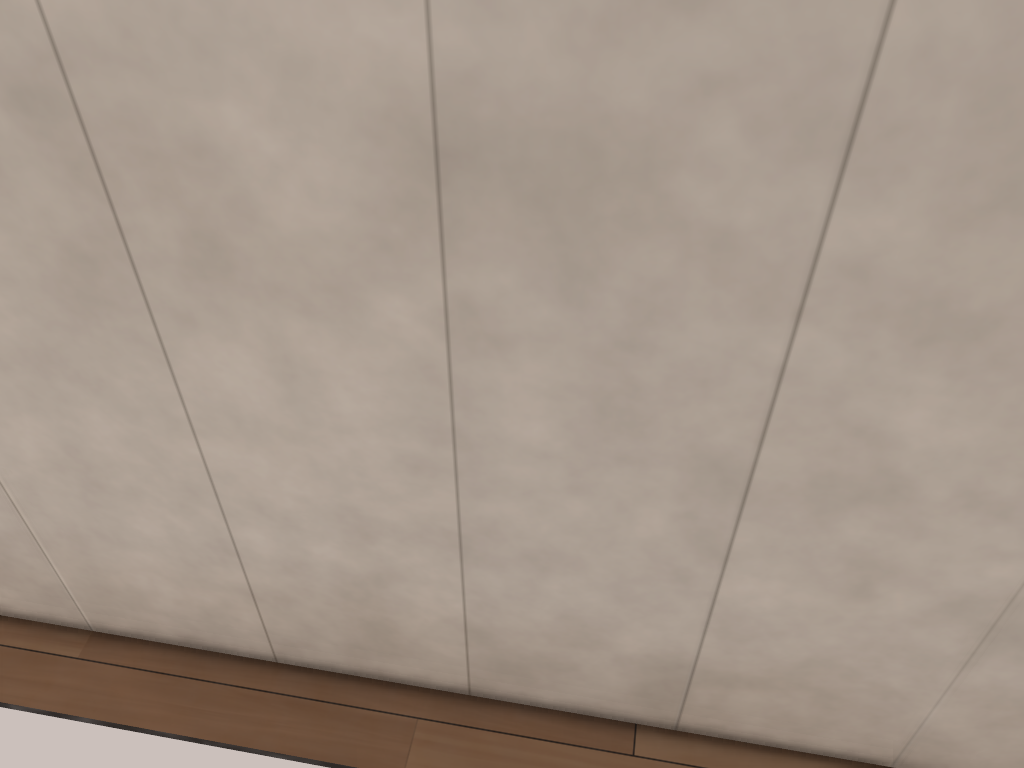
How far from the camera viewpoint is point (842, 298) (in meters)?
0.771

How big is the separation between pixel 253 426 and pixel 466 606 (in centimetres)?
39.8

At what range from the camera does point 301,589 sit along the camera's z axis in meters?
1.274

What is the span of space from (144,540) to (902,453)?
3.233 ft

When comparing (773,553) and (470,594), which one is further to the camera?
(470,594)

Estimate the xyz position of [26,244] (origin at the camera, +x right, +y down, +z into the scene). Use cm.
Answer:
(-48.6, -14.0, 89.7)

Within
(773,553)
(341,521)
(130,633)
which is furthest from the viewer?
(130,633)

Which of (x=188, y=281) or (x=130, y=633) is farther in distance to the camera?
(x=130, y=633)

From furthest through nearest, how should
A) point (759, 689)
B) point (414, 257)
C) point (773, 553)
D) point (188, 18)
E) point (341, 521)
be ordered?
point (759, 689), point (341, 521), point (773, 553), point (414, 257), point (188, 18)

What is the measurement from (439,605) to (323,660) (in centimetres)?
29.6

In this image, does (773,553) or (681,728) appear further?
(681,728)

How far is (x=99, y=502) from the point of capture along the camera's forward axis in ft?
3.962

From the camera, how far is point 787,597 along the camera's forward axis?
1.084m

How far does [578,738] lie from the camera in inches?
53.60

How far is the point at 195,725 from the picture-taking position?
1373 mm

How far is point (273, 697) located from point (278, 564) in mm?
300

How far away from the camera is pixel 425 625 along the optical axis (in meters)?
1.283

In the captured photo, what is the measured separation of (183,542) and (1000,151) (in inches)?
42.30

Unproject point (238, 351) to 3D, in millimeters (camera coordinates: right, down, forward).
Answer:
(-290, -34, 951)

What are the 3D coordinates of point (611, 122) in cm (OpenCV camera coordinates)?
(7.7, -20.3, 69.5)

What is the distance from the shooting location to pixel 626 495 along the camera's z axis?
100.4 cm

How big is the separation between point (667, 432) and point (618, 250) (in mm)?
231

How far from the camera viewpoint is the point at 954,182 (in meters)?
0.680
